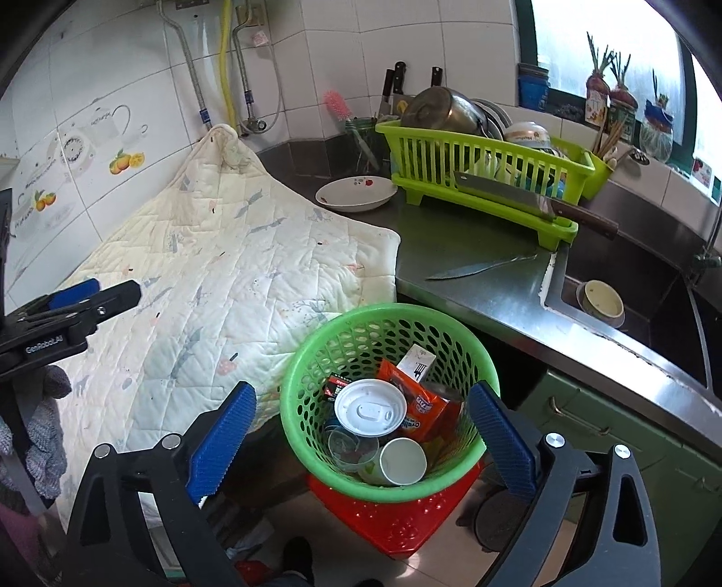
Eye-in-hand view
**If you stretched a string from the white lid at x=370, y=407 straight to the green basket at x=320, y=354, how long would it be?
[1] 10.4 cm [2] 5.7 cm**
[1] 10.4 cm

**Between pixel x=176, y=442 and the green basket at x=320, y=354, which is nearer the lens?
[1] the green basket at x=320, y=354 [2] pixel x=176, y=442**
[2] pixel x=176, y=442

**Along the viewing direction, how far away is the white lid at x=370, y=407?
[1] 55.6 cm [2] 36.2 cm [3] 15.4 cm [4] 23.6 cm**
[2] 36.2 cm

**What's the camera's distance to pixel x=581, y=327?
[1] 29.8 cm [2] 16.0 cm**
[1] 29.8 cm

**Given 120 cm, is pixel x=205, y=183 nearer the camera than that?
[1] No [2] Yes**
[2] Yes

